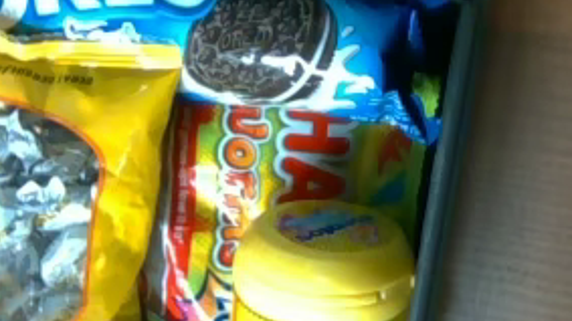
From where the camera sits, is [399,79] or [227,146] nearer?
[399,79]

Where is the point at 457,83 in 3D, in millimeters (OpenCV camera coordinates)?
(39, -17, 144)

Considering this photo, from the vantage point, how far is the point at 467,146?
0.752ft

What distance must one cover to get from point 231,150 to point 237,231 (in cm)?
2.9

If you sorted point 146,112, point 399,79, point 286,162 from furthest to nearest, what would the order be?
point 286,162, point 146,112, point 399,79

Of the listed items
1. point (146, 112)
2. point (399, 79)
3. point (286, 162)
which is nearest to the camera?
point (399, 79)

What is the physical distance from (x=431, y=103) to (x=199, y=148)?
0.280 ft

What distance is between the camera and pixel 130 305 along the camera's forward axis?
9.82 inches

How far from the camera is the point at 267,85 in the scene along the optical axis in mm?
196

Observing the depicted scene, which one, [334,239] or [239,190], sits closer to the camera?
[334,239]

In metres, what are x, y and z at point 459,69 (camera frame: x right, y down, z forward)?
(0.039, -0.021, 0.143)

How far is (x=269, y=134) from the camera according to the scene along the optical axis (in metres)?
0.230

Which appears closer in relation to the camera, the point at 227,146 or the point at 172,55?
the point at 172,55

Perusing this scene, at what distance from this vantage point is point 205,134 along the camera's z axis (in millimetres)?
235

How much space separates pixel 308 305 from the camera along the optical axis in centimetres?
18.7

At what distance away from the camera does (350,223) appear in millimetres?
210

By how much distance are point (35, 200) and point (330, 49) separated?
0.338 ft

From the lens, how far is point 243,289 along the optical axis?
0.647ft

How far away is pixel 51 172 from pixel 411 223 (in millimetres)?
115

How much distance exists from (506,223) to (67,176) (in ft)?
0.485

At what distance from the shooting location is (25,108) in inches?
8.27

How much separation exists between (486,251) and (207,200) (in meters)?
0.104

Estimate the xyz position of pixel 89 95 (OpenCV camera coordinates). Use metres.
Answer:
(-0.057, -0.020, 0.207)
